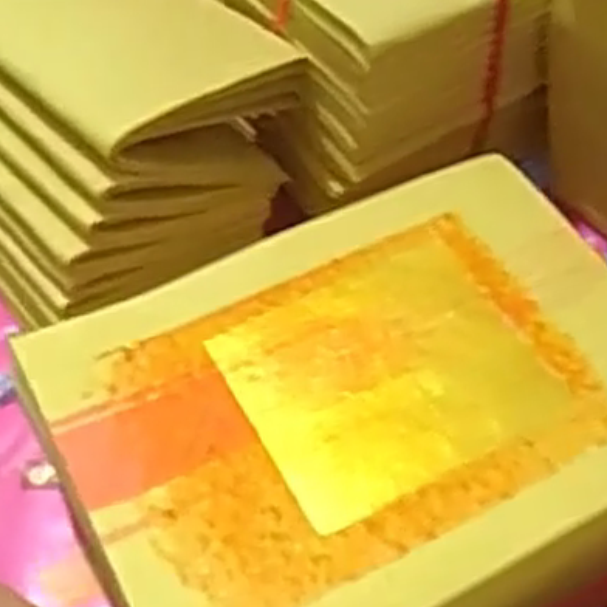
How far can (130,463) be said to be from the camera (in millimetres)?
375

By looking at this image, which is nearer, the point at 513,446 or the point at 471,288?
the point at 513,446

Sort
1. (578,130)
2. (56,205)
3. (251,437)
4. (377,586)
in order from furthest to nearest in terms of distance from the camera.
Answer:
(578,130)
(56,205)
(251,437)
(377,586)

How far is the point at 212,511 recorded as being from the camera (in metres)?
0.370

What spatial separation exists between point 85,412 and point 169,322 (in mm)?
50

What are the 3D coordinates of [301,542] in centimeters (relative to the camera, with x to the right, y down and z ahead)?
(-0.1, 7.8, 36.3)

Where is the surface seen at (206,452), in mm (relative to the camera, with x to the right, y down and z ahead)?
(-34, 52, 384)

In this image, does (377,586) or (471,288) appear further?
(471,288)

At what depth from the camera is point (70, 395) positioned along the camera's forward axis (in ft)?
1.282

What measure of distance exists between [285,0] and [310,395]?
7.19 inches

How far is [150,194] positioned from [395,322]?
12.5cm

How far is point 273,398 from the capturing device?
397 mm

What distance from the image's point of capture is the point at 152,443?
0.382 metres

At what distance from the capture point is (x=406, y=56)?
466mm

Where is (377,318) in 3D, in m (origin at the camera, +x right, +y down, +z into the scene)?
(0.028, 0.005, 0.416)

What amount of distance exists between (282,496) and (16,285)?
195mm

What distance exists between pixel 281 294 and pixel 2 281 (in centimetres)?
16.0

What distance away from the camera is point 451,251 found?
436 millimetres

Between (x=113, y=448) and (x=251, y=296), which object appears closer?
(x=113, y=448)

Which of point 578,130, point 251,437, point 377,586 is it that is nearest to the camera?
point 377,586

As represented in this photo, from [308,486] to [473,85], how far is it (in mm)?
229

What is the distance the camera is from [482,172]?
462mm

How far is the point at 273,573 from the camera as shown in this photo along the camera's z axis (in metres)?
0.355
